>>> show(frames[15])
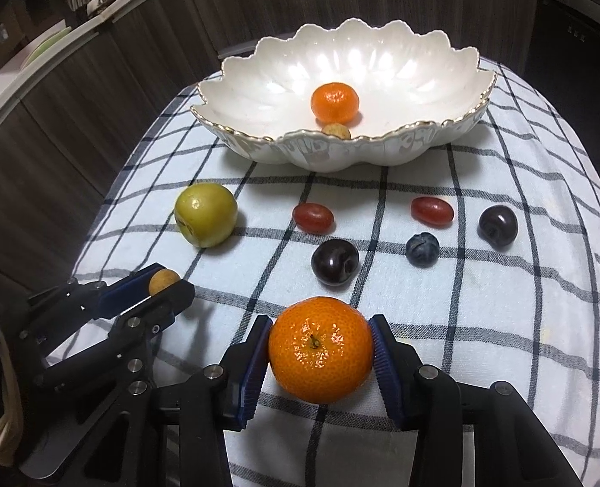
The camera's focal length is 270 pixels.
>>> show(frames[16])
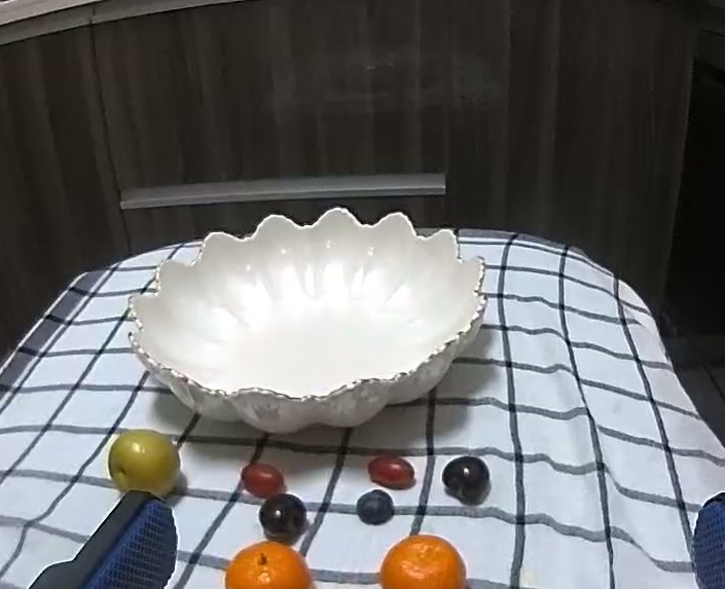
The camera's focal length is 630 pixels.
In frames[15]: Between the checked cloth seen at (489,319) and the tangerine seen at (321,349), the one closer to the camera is the tangerine.
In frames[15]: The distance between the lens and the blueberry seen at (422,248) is 146 mm.
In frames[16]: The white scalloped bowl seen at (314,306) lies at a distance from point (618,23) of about 683 mm.
